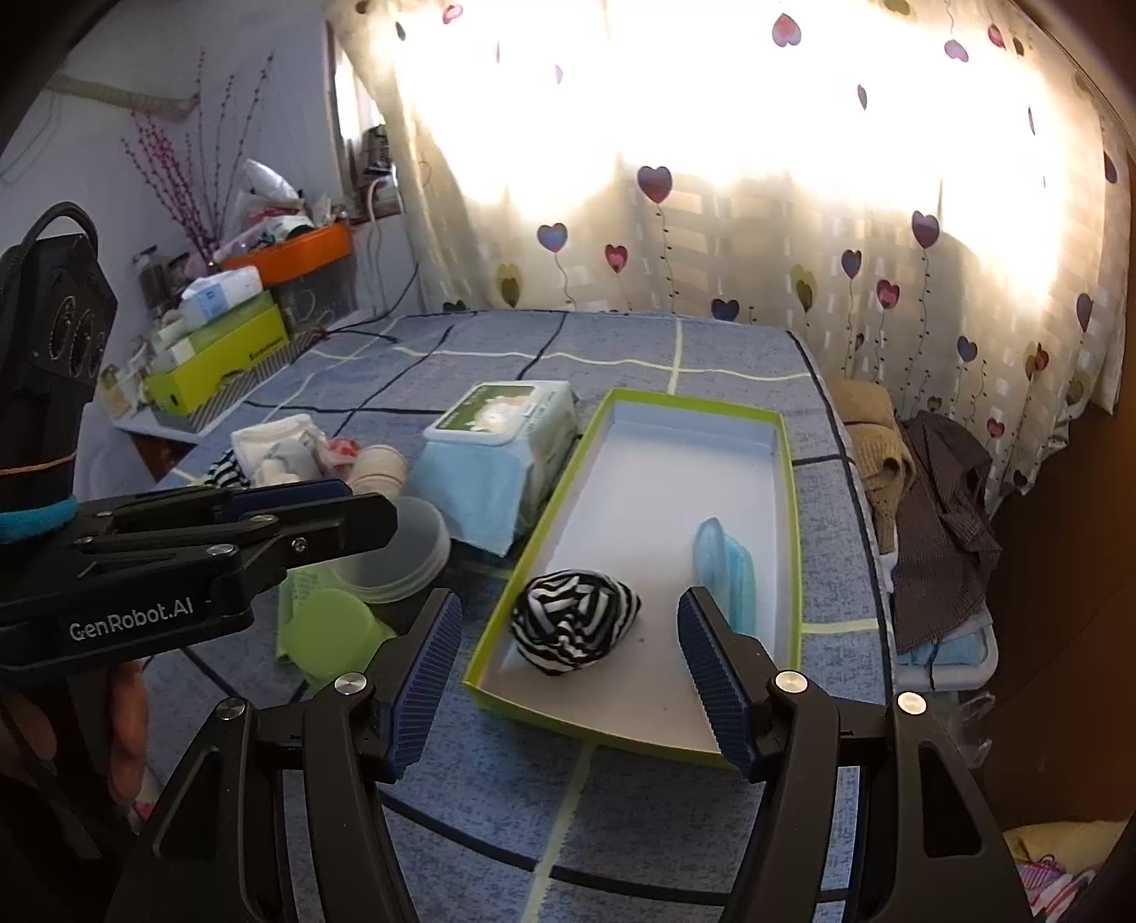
If a vertical line is drawn on the image halfway between the lid and the rolled black-and-white striped sock at (576,622), is the lid to its left or right?

left

An arrow drawn on the photo from the rolled black-and-white striped sock at (576,622) to the beige roll points which way horizontally, right or left?

left

Sorting items by how far they are from the camera, closest first, does the beige roll come after the lid?

yes

Would it be correct to say the beige roll sits farther from the lens than the lid?

yes

